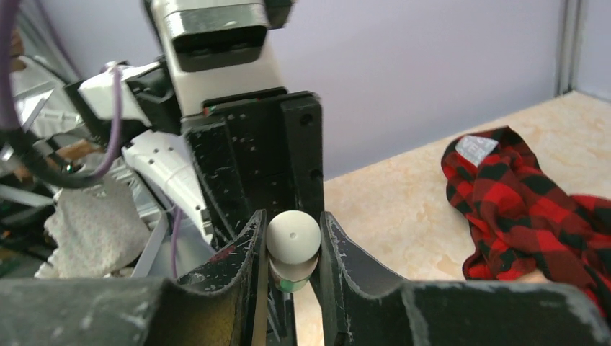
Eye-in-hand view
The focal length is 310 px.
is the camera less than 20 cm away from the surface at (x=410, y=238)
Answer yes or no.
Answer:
no
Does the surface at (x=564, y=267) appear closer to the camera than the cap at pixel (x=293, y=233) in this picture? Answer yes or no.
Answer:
no
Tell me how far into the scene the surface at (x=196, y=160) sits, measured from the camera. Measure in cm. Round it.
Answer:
16 cm
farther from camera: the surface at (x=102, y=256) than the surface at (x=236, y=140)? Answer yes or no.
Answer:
yes
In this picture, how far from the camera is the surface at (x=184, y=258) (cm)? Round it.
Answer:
68 cm
